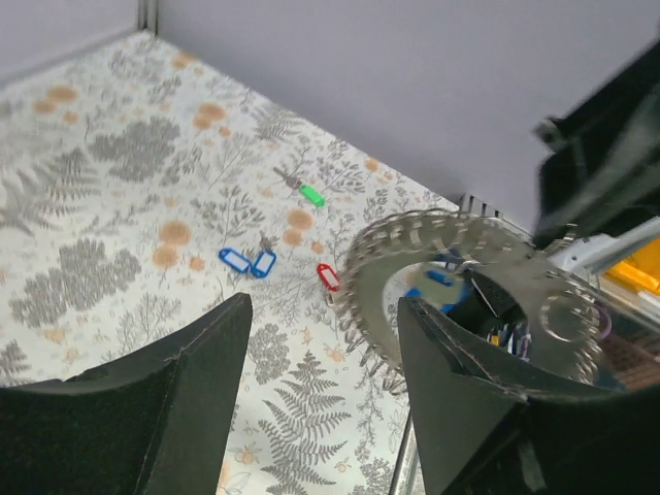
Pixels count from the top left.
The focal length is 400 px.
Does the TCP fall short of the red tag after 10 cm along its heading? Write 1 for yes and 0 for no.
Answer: 1
